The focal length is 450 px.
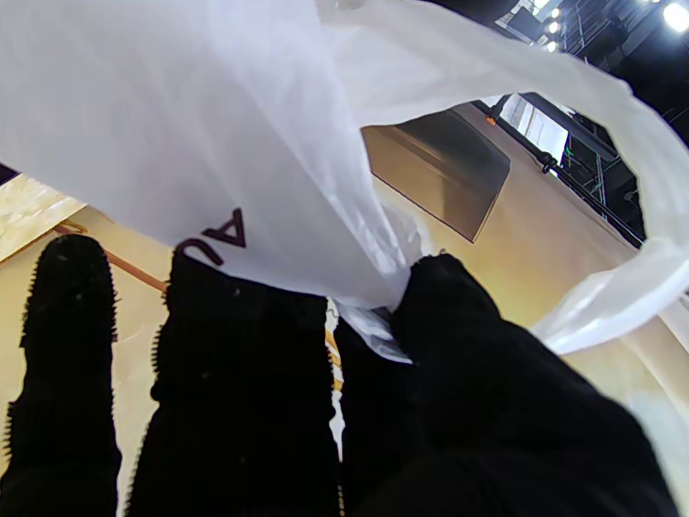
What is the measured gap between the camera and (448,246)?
68.3 centimetres

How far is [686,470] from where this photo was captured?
68.4 centimetres

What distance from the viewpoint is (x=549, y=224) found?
88.1 cm

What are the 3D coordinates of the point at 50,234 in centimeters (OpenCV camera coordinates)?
(-31.3, -2.6, 45.1)

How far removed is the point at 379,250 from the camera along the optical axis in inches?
3.60

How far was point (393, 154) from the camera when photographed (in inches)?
30.01

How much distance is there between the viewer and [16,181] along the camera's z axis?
33.8cm

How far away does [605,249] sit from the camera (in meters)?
0.94

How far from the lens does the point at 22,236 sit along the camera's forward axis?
0.40 meters

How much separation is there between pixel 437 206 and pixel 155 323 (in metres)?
0.46

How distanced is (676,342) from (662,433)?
9.89 inches

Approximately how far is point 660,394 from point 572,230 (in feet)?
1.03

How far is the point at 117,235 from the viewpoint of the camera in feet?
1.67

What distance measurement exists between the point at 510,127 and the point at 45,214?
3.112ft

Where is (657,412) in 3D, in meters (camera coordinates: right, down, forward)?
(0.468, 0.231, 0.731)

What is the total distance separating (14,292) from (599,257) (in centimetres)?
94.1

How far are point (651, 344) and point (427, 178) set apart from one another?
0.49 metres

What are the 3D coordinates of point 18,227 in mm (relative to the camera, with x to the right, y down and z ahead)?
(-300, -28, 387)
